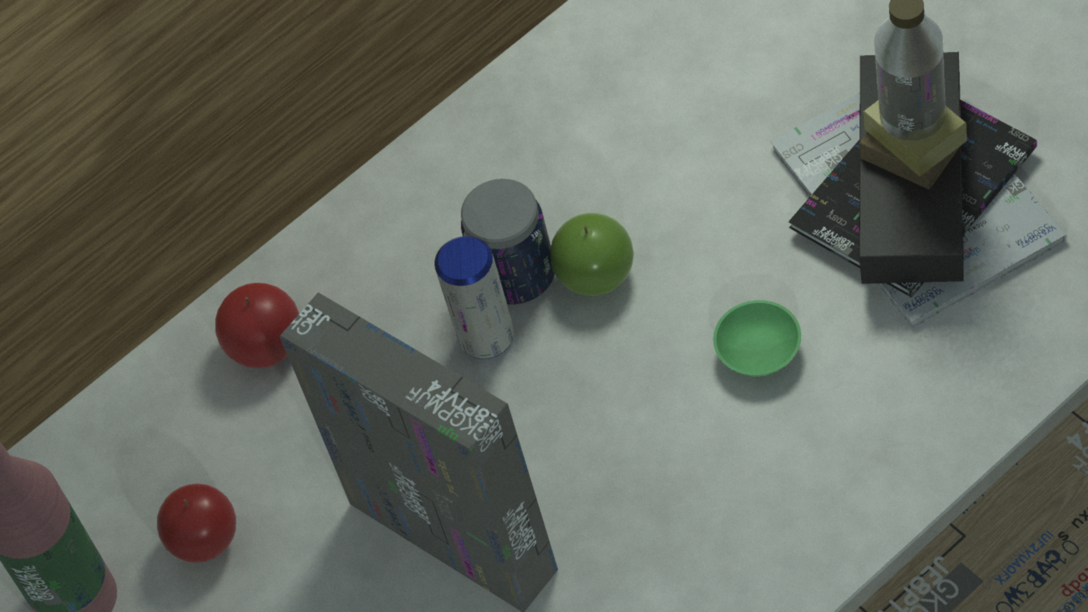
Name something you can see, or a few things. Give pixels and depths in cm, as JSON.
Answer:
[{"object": "box", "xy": [423, 450], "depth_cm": 231.3}, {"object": "can", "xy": [474, 297], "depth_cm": 253.6}]

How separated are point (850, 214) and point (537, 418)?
1.144 feet

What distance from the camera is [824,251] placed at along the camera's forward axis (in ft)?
8.655

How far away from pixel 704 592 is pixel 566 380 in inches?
10.10

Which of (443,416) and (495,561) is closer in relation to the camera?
(443,416)

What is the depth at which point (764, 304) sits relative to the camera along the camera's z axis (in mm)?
2590

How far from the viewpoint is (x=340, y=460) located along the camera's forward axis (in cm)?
247.8

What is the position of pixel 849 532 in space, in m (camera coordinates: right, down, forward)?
(0.268, 0.198, 2.477)

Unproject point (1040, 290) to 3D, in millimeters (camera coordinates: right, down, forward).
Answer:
(452, -14, 2581)

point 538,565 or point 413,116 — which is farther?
point 413,116

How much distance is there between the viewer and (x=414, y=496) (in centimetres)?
242.2

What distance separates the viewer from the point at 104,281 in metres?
3.150

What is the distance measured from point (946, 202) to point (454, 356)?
0.475 metres

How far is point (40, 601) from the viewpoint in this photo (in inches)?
97.54

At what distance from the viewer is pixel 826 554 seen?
246.8cm

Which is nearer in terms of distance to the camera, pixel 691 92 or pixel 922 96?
pixel 922 96

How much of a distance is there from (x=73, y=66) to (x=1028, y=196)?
0.982 meters

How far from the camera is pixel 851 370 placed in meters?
2.565
